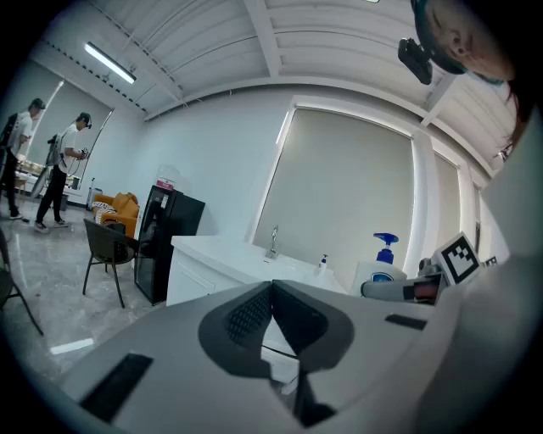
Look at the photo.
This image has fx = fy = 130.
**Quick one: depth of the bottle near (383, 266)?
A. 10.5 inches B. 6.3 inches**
B

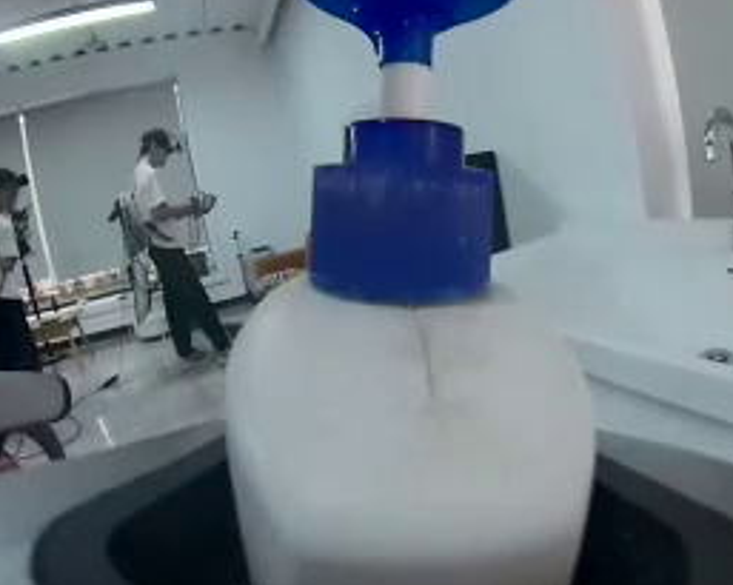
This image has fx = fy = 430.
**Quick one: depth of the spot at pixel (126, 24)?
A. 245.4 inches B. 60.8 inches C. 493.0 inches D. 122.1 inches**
D

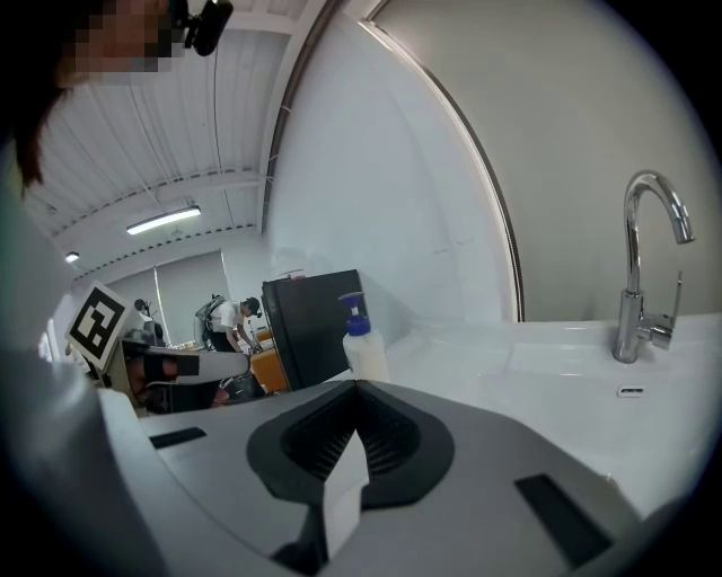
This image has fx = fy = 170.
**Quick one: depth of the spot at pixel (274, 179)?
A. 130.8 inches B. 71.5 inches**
B

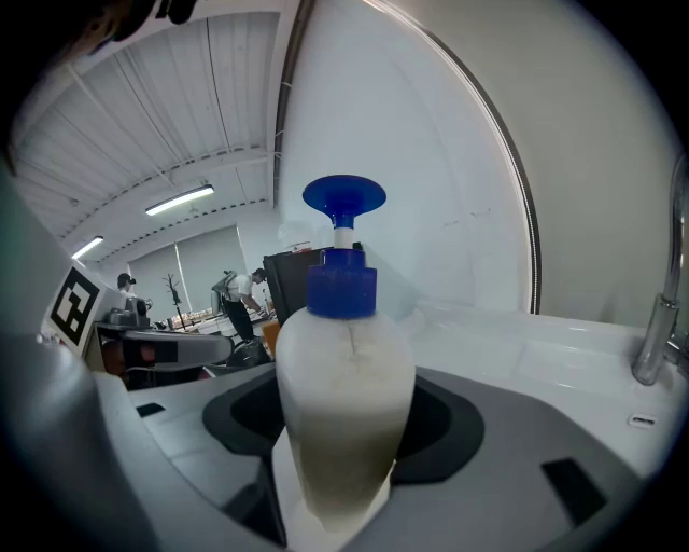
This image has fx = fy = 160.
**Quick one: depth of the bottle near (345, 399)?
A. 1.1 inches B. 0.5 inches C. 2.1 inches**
C

